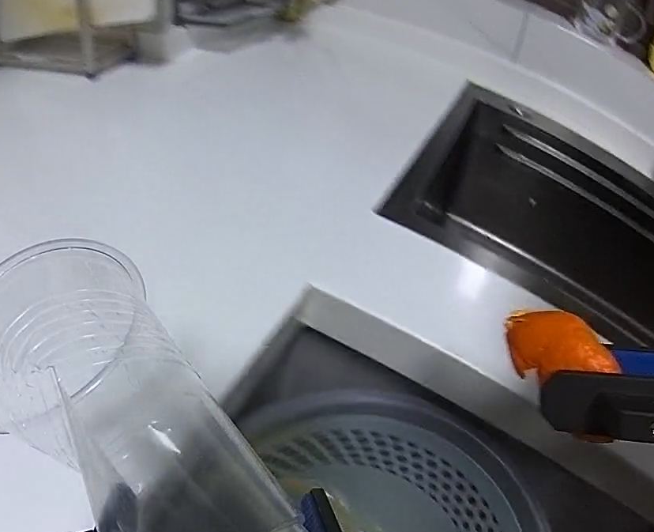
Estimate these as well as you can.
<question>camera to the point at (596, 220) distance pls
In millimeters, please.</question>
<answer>630</answer>
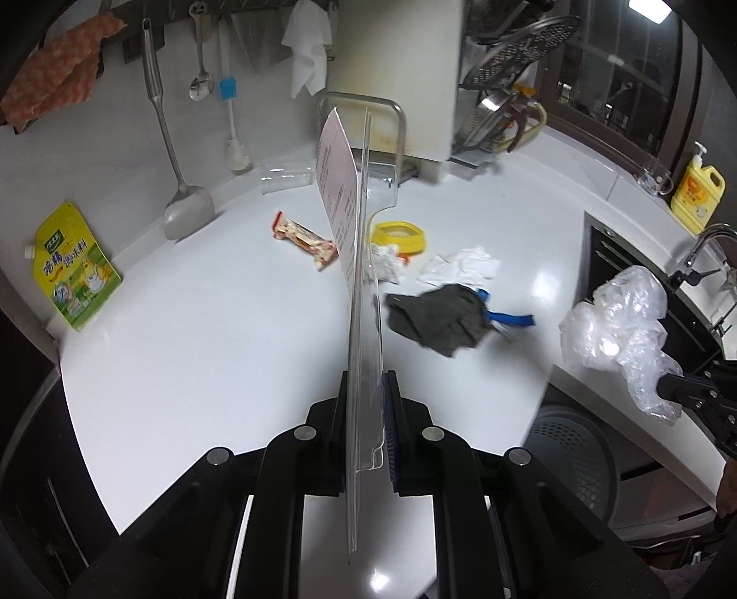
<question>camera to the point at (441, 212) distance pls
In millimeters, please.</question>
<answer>456</answer>
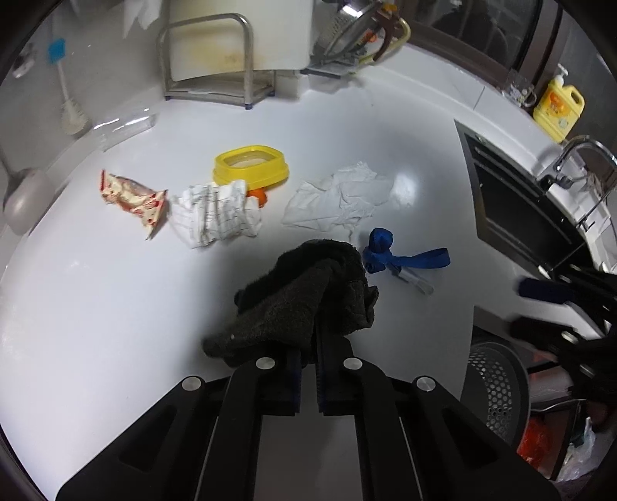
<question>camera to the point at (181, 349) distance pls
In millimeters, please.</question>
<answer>141</answer>
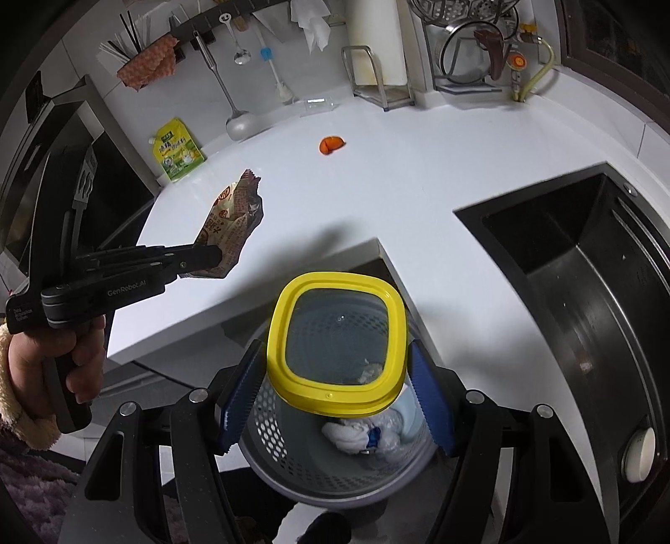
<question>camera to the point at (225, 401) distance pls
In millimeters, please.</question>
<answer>73</answer>
